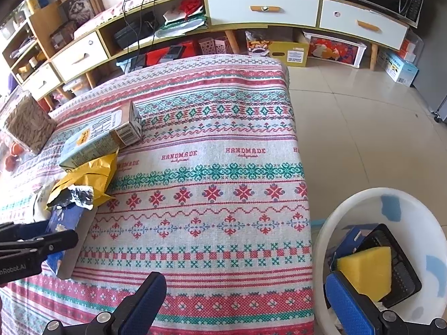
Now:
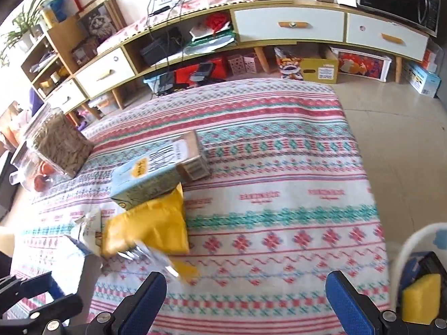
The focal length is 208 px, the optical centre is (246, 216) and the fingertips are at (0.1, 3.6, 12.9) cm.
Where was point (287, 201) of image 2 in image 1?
[203, 159]
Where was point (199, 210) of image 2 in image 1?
[128, 171]
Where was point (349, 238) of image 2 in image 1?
[264, 194]
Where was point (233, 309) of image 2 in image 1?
[144, 260]
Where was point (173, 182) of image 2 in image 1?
[108, 147]
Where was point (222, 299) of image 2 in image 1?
[135, 251]
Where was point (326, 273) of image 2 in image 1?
[233, 228]
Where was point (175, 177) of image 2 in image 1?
[110, 143]
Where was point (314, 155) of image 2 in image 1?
[241, 118]
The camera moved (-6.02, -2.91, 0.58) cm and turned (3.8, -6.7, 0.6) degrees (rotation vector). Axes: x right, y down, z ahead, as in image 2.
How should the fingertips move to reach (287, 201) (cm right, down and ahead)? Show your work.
Same point in image 1: (203, 159)
Lens distortion: small
Without the rotation = (203, 159) rotated by (-3.8, 6.7, -0.6) degrees = (228, 175)
Shift in x = 228 - 287 = -59 px
Pixels from centre = 228 - 246 = -18 px
Depth = (focal length * move right - pixels from centre * move ahead) / shift = (208 * (-6.02) - (-18) * 0.58) / (-59) = (-1252.16 - (-10.44)) / (-59) = -1241.72 / (-59) = 21.0 cm
Right of the camera = (x - centre x) * depth / focal length = (287 - 246) * 21.0 / 208 = 4.1 cm
Down from the camera = (y - centre y) * depth / focal length = (201 - 216) * 21.0 / 208 = -1.5 cm
From the fingertips = (right, down, depth) - fingertips = (4.1, -1.5, 21.0) - (0.1, 3.6, 12.9) = (4.0, -5.1, 8.1) cm
Would the fingertips close on that exact spot? no
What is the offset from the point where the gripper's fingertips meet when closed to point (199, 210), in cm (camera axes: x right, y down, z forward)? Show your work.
Same point in image 1: (128, 171)
Lens distortion: too large to triangulate
Depth ≈ 21.5 cm
Right of the camera = (x - centre x) * depth / focal length = (199 - 246) * 21.5 / 208 = -4.9 cm
Down from the camera = (y - centre y) * depth / focal length = (210 - 216) * 21.5 / 208 = -0.6 cm
From the fingertips = (right, down, depth) - fingertips = (-4.9, -0.6, 21.5) - (0.1, 3.6, 12.9) = (-5.0, -4.2, 8.6) cm
Would the fingertips close on that exact spot? no
